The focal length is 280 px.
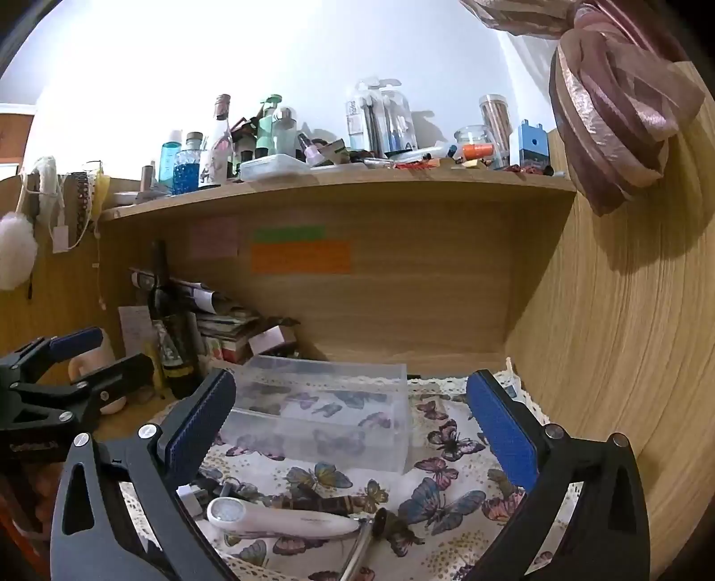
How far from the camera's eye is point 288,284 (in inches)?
21.52

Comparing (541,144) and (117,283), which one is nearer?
(541,144)

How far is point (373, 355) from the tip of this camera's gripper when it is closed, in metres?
0.434

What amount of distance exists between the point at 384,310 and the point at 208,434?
46.3 centimetres

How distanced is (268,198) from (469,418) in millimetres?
440

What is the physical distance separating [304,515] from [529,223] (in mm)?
511

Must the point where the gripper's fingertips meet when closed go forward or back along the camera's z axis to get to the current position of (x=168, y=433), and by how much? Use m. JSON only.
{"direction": "back", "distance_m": 0.064}

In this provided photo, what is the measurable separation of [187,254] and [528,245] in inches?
27.85

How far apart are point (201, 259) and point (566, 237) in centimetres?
68.6

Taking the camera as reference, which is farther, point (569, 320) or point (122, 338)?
point (122, 338)

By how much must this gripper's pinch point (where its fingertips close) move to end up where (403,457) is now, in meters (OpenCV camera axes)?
(0.060, 0.150, 0.146)

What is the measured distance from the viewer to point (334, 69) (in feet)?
1.462

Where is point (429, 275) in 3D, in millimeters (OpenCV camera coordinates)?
(148, -38, 502)

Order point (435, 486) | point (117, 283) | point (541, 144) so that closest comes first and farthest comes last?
point (435, 486) < point (541, 144) < point (117, 283)

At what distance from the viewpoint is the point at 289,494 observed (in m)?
0.250

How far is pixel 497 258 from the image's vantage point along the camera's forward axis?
0.471 metres

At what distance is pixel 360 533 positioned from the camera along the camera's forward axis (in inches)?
7.79

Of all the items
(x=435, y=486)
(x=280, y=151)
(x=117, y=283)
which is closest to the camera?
(x=435, y=486)

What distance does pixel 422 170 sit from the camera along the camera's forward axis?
0.264m

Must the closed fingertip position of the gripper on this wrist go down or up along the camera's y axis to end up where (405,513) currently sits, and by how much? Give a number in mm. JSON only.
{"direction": "down", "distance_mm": 193}

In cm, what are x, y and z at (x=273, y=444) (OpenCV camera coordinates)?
(-9.7, 18.8, 30.4)

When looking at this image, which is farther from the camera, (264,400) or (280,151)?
(264,400)

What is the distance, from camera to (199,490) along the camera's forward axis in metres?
0.230

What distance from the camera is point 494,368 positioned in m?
0.514

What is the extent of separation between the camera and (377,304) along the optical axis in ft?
1.736

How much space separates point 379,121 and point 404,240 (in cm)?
22.4

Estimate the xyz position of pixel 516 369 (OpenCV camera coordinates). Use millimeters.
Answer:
(298, 131, 418)
